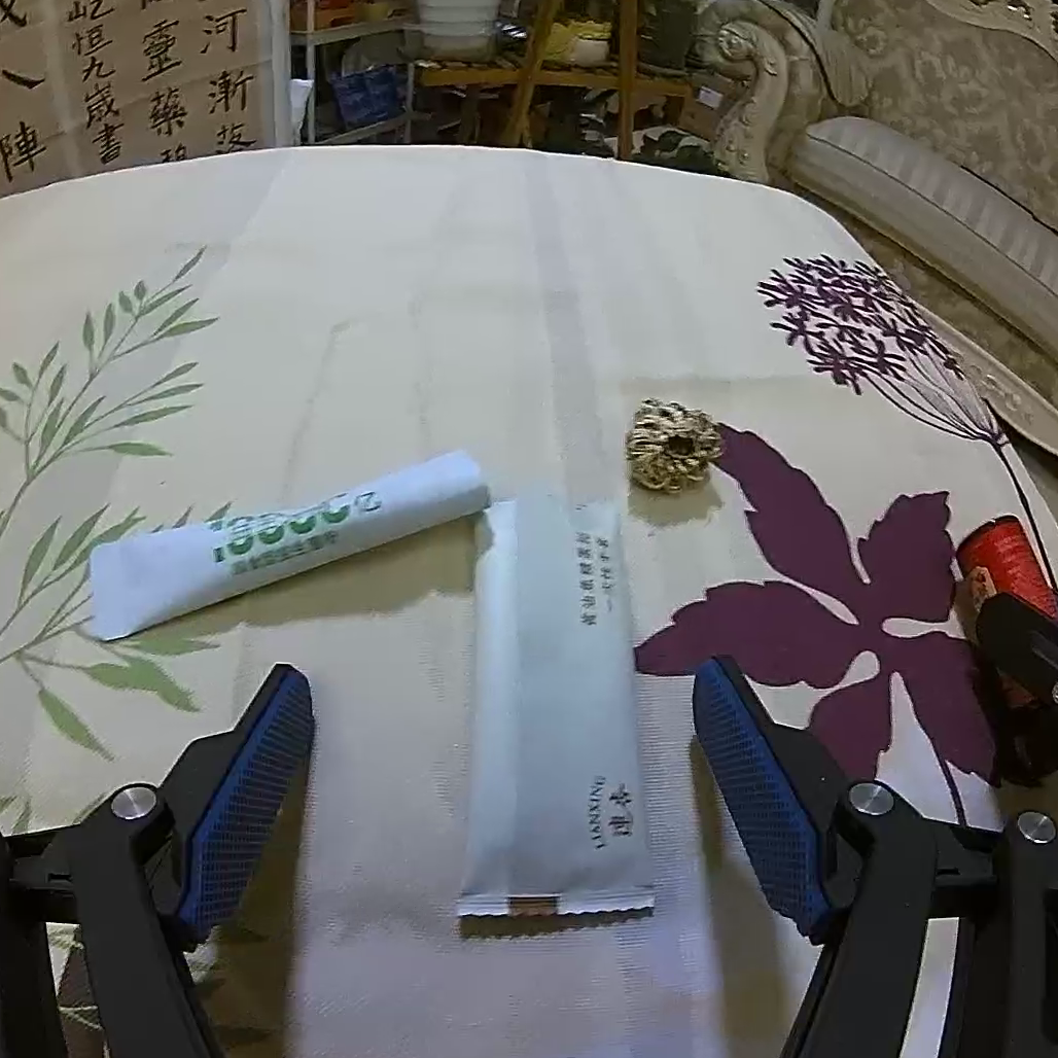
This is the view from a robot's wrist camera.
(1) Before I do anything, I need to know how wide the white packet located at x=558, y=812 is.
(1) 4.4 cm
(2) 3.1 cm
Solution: 2
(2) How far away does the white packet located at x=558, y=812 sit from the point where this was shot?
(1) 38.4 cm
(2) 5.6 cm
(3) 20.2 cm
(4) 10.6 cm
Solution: 4
